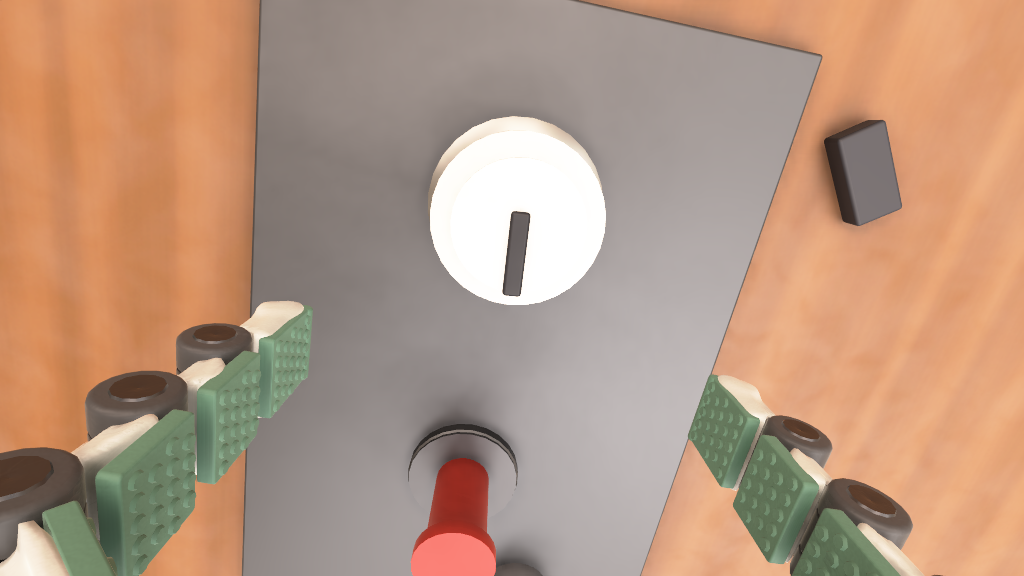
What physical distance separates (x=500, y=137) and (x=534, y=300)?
72mm

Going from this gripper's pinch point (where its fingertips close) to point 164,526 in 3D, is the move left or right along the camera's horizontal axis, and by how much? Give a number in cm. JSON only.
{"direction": "left", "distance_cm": 5.8}

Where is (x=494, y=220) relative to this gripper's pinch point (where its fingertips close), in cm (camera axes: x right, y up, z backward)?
(-0.7, 5.3, -5.5)

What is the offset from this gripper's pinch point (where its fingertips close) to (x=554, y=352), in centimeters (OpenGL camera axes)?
(2.5, -1.2, -14.2)

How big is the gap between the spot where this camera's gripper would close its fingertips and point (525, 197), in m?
0.081

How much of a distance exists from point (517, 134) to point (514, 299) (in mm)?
71

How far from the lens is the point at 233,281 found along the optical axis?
0.285m

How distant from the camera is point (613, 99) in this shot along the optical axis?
24.7 cm

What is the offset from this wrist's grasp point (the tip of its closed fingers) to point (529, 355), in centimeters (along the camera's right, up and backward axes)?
(1.1, -1.4, -14.2)

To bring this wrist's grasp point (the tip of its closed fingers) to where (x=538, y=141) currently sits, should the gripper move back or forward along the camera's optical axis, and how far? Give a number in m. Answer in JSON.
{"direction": "forward", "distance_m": 0.055}

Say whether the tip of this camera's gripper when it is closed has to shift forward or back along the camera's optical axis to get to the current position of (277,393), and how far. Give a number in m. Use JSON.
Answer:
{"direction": "back", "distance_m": 0.024}

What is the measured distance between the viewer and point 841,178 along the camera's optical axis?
264 millimetres

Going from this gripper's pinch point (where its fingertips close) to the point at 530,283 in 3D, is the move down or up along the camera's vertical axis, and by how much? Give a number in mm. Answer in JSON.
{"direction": "up", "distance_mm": 27}

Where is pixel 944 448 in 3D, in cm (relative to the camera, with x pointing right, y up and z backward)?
(28.7, -10.7, -33.1)

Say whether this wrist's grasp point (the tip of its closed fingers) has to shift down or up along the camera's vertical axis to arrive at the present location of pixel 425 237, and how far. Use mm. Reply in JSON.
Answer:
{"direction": "up", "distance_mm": 53}

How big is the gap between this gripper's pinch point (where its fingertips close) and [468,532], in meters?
0.134

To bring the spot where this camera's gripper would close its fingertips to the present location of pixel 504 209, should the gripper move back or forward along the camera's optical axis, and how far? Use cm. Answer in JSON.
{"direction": "forward", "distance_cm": 5.3}

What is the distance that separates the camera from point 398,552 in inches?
13.12

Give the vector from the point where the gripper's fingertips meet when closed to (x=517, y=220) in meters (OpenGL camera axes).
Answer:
(0.003, 0.053, -0.052)

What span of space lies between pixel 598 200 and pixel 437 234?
7.0 centimetres
